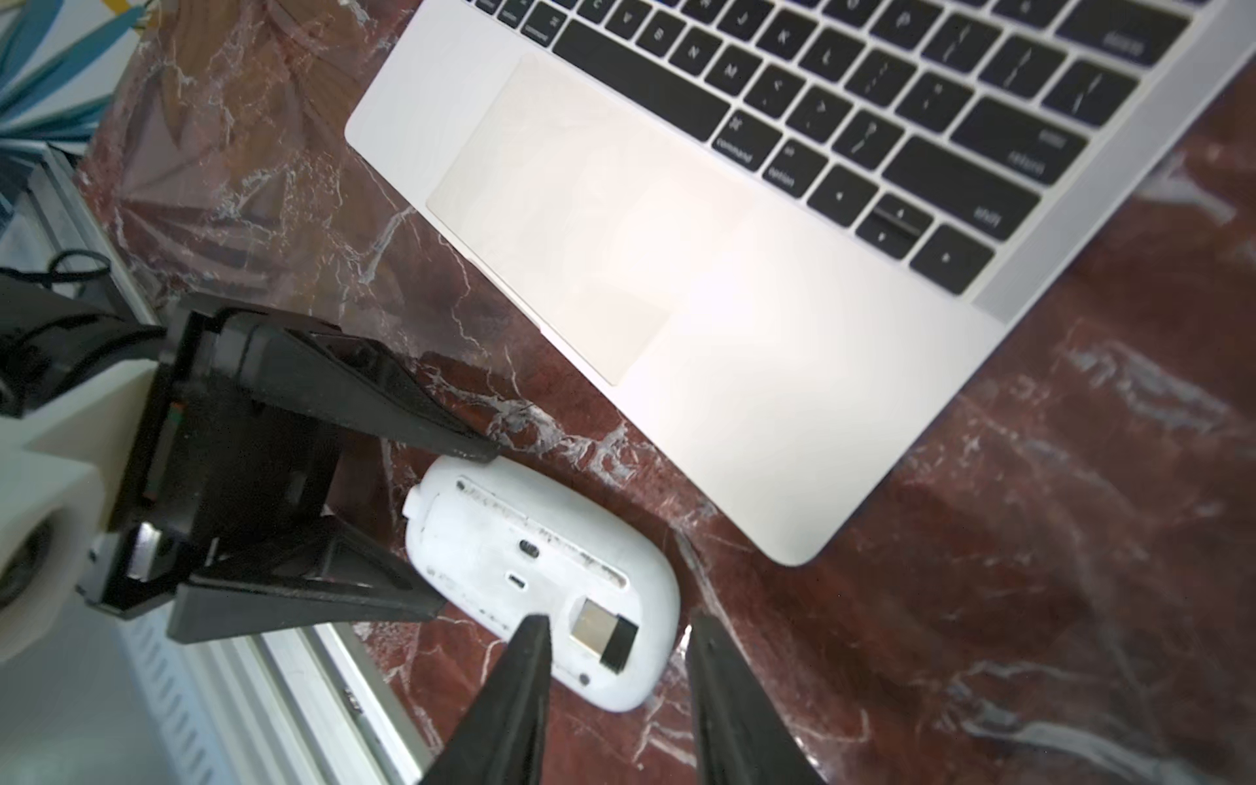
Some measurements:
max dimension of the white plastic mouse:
10.7 cm.
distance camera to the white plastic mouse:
15.6 cm.
